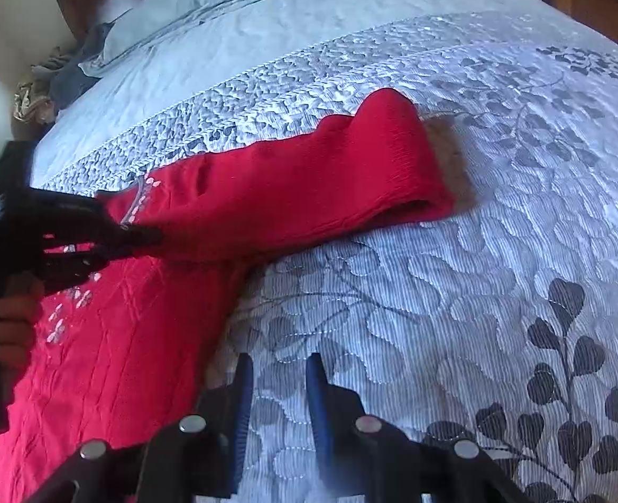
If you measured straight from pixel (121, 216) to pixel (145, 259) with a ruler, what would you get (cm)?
12.8

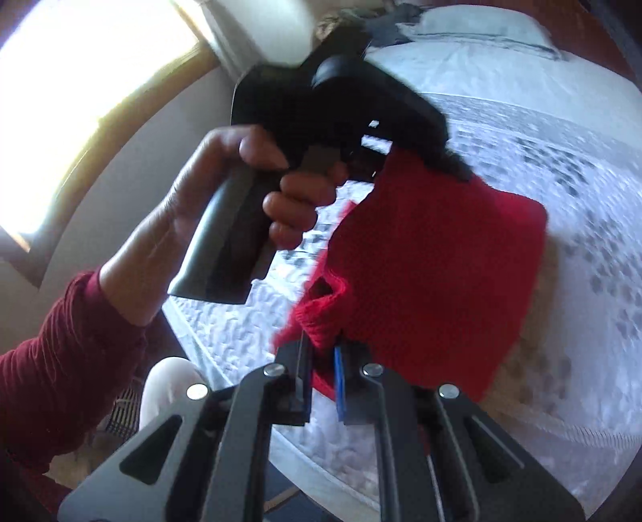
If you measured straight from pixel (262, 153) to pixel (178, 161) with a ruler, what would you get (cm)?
124.0

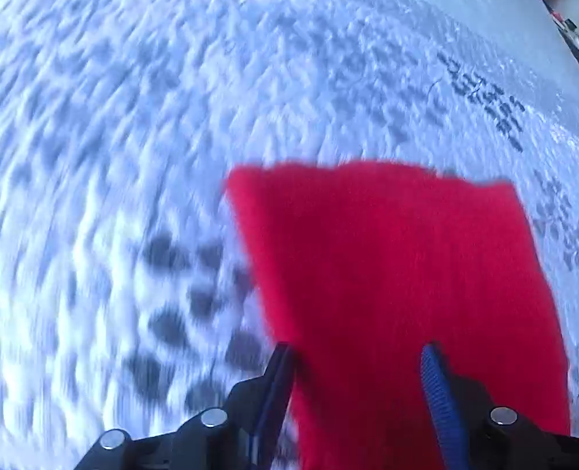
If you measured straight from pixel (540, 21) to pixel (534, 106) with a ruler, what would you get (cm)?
83.2

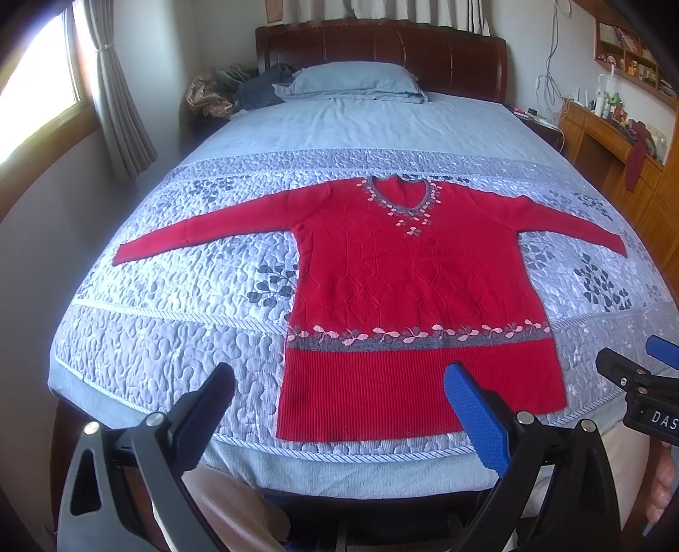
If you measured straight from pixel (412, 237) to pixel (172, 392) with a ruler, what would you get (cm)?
46.7

